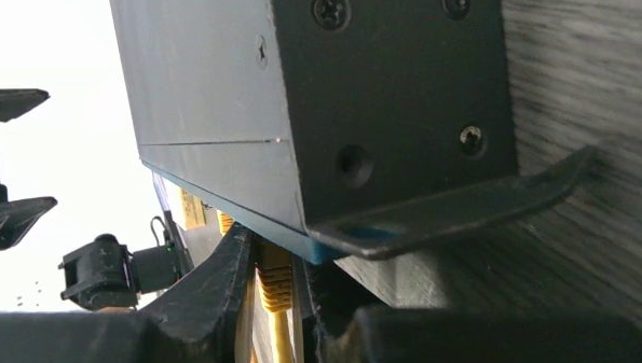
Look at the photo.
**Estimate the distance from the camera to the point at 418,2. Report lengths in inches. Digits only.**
3.0

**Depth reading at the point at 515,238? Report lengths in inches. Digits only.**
3.7

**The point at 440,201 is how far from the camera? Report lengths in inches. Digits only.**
3.0

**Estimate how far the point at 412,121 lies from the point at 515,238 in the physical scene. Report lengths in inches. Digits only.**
1.3

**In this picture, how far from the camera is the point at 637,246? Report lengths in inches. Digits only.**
2.8

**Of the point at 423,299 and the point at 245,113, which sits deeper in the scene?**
point at 423,299

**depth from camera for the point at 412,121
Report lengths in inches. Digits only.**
3.1

